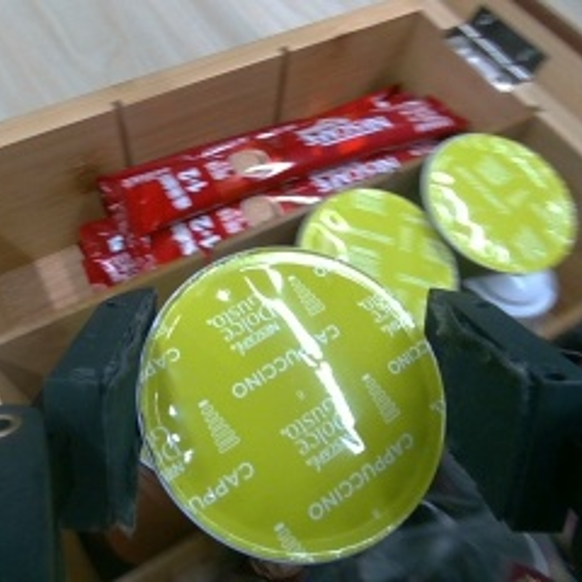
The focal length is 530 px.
Would you mind estimating how wide the lid near (292, 401) is, in centimetres? -> roughly 4.4 cm
Need depth of the lid near (292, 401) from the camera. I need it in centimetres. -> roughly 7.4 cm
